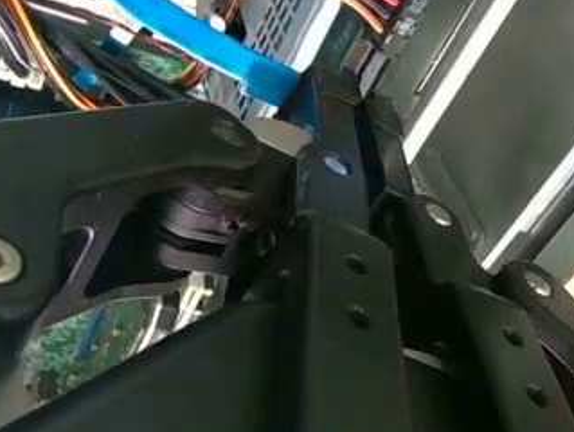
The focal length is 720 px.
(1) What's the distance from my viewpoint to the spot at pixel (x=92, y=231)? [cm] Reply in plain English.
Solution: Measured from the camera, the spot at pixel (x=92, y=231) is 9.4 cm away.
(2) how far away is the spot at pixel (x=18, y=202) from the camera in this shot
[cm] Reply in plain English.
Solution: Seen from the camera, the spot at pixel (x=18, y=202) lies at a depth of 7.8 cm.
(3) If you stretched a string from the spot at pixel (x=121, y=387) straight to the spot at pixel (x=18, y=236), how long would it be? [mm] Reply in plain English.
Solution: The distance from the spot at pixel (x=121, y=387) to the spot at pixel (x=18, y=236) is 19 mm.
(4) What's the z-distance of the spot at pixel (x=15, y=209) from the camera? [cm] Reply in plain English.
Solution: Relative to the camera, the spot at pixel (x=15, y=209) sits at a depth of 7.7 cm.
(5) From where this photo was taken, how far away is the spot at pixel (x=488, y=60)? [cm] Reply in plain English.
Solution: The camera is separated from the spot at pixel (x=488, y=60) by 26.9 cm.
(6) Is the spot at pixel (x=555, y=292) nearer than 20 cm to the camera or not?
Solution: Yes.
